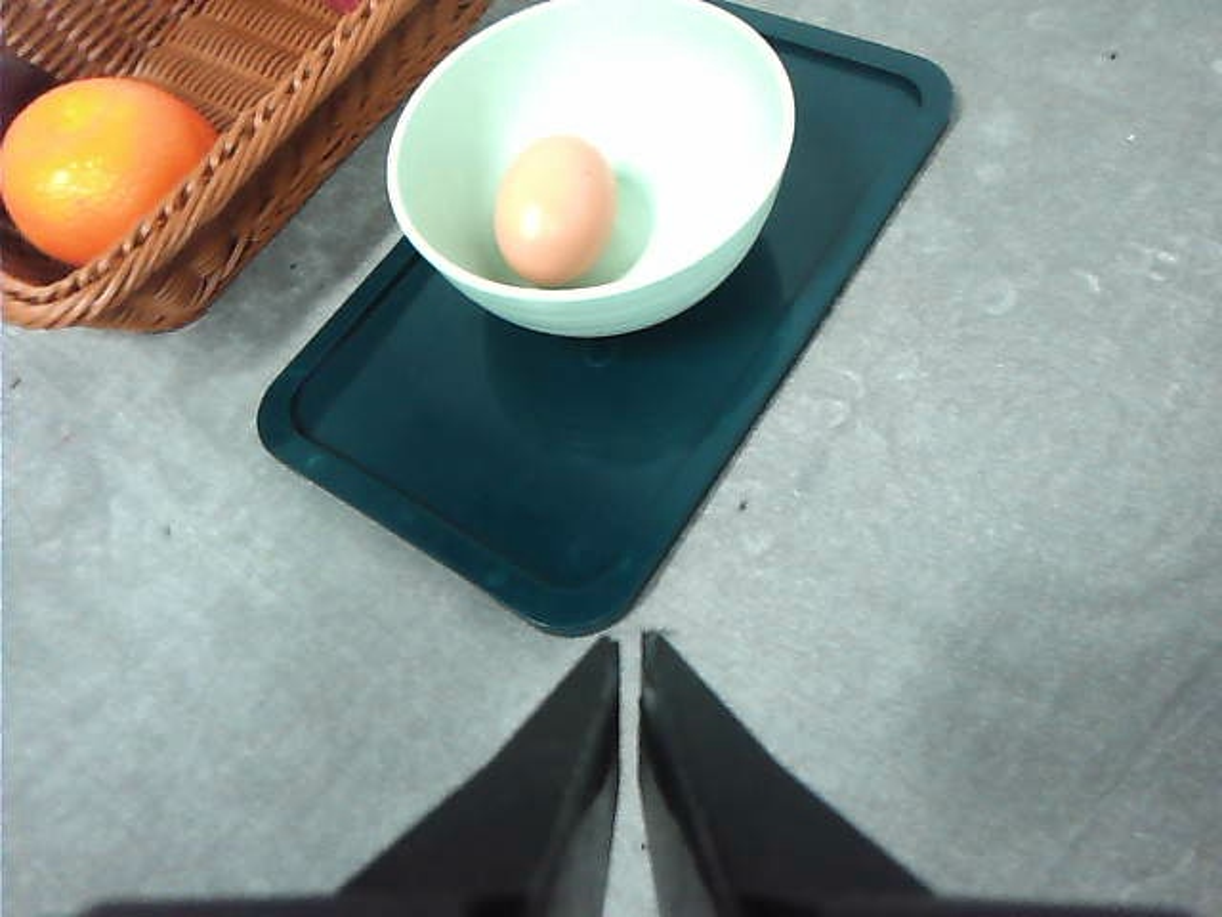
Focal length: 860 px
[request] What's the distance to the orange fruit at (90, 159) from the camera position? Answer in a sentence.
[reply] From where the picture was taken, the orange fruit at (90, 159) is about 0.299 m away.
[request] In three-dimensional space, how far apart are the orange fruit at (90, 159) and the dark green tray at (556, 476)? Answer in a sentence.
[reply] The direct distance between the orange fruit at (90, 159) and the dark green tray at (556, 476) works out to 0.195 m.
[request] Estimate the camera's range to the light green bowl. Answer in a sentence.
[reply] From the viewpoint of this photo, the light green bowl is 0.316 m away.
